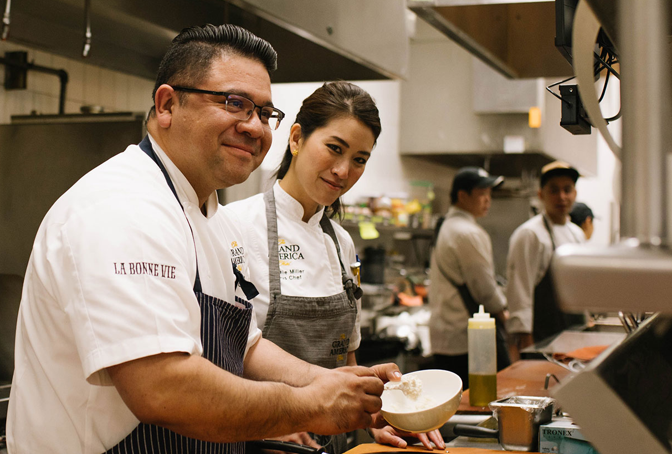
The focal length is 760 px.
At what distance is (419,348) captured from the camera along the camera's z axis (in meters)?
5.19

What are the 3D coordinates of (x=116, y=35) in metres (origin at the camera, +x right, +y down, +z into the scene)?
(-0.84, -0.73, 2.98)

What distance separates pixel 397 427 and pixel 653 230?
111 centimetres

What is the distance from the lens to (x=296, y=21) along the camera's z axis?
8.67 feet

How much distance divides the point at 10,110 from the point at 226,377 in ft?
7.35

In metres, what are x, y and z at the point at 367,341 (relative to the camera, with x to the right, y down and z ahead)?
(0.19, 0.69, 4.60)

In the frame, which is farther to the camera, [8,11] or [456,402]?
[8,11]

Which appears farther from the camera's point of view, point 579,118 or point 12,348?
point 12,348

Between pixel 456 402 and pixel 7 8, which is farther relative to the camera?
pixel 7 8

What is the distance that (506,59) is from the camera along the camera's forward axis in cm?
320

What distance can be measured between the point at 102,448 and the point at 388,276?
495 cm

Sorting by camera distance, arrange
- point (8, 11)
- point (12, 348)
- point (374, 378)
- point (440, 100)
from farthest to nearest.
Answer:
1. point (440, 100)
2. point (12, 348)
3. point (8, 11)
4. point (374, 378)

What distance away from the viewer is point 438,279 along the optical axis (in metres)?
4.56

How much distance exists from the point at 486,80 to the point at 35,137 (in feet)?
15.1

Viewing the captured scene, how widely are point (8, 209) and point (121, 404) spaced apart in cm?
167

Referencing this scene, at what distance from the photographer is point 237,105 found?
158 centimetres

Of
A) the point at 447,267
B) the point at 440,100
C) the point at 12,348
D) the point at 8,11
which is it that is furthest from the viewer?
the point at 440,100

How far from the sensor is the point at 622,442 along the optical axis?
0.80 meters

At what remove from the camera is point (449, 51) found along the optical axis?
686 cm

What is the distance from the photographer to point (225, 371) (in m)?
1.33

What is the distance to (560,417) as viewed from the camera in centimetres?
195

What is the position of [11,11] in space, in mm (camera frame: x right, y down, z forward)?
(-1098, -727, 2651)

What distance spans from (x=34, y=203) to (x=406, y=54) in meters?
1.78
